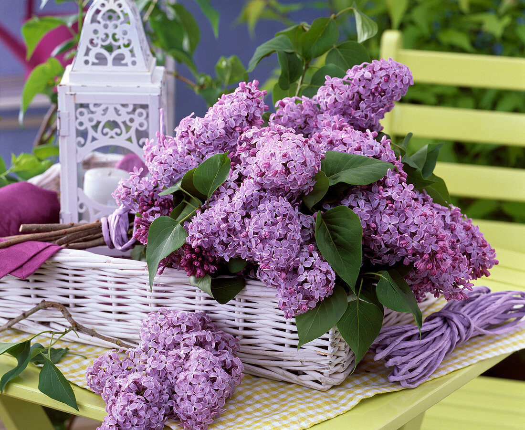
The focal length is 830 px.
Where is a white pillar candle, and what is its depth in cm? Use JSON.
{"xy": [103, 183], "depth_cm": 138.3}
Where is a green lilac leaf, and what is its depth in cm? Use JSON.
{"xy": [341, 241], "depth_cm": 104.1}
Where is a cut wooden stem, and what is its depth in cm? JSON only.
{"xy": [46, 227], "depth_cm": 129.8}
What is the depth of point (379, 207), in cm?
106.5
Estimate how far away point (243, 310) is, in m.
1.136
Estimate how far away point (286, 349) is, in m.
1.127
